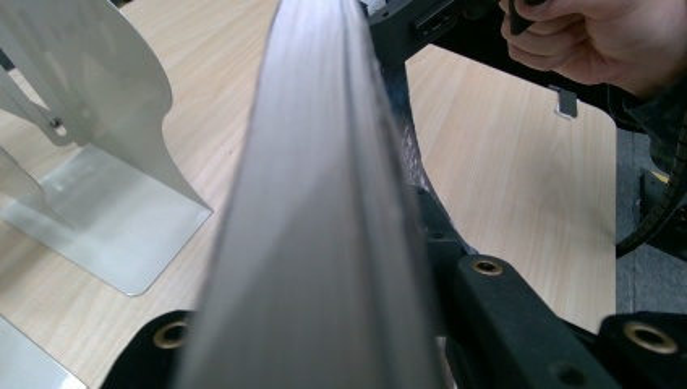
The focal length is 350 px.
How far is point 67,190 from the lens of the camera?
287 mm

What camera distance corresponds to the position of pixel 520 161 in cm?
36.8

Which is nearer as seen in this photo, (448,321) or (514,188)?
(448,321)

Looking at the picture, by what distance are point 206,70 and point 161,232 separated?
0.653 feet

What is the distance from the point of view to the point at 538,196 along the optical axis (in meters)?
0.345

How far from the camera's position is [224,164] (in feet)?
1.049

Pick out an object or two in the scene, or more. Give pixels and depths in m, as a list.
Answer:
- white rack (98, 146): 0.312 m

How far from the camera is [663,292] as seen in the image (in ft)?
3.100

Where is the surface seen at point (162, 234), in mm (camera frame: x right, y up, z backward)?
(-143, -31, -276)

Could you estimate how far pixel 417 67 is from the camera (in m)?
0.433

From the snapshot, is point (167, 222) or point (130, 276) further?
point (167, 222)

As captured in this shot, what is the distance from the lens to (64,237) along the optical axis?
0.266 metres

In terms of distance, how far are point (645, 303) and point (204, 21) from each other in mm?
1195

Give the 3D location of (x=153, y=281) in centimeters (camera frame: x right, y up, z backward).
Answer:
(-13.9, -6.3, -25.6)

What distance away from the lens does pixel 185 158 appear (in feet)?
1.044

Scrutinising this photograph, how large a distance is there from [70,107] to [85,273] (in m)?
0.129

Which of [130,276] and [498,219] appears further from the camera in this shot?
[498,219]

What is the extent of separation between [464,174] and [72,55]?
12.72 inches
